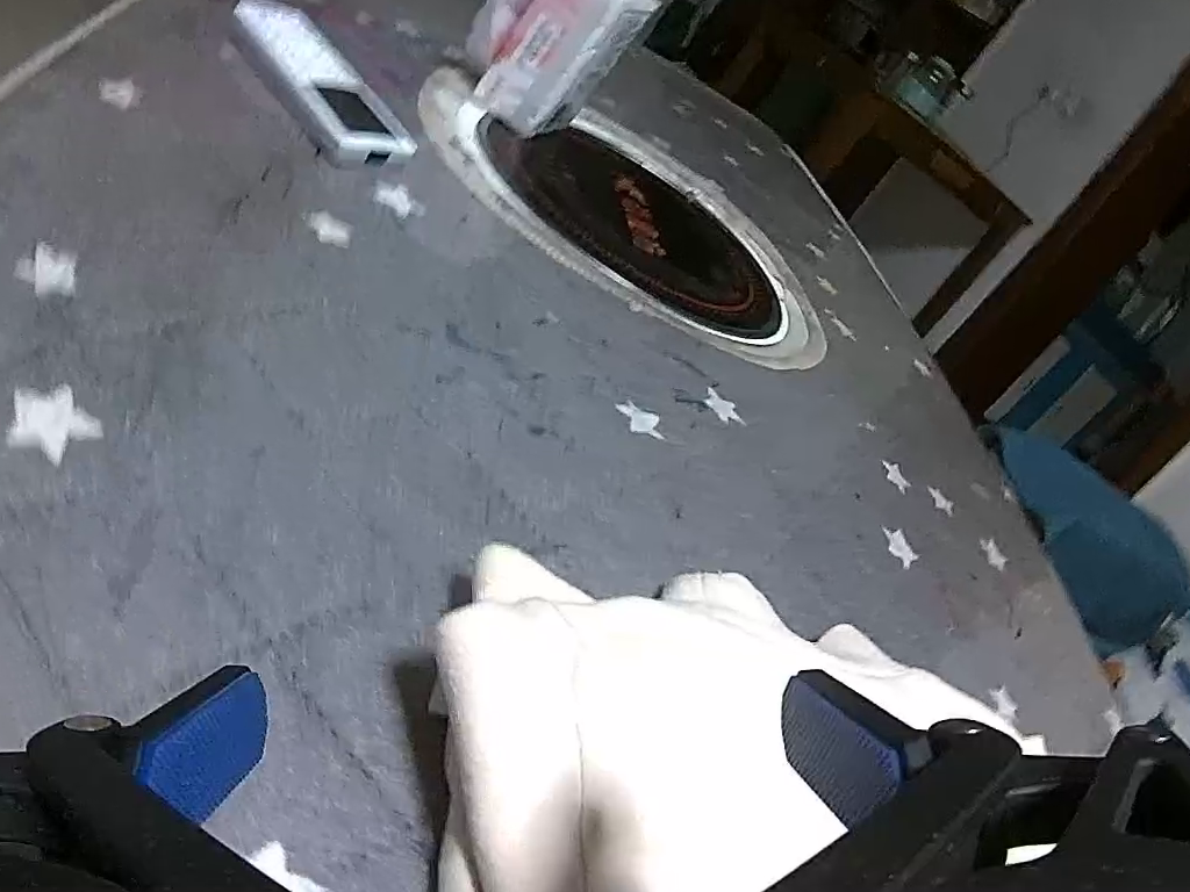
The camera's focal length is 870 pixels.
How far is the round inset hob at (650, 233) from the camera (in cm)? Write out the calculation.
Actual size ≈ 23.5 cm
Opposite edges: (490, 127), (783, 322)
Size in the image = √((783 - 490)² + (322 - 127)²) = 352 px
Depth = focal length · actual size / size in the image = 870 · 23.5 / 352 = 58.1 cm
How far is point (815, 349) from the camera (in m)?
0.551
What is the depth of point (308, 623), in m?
0.210
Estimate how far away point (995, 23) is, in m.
2.604
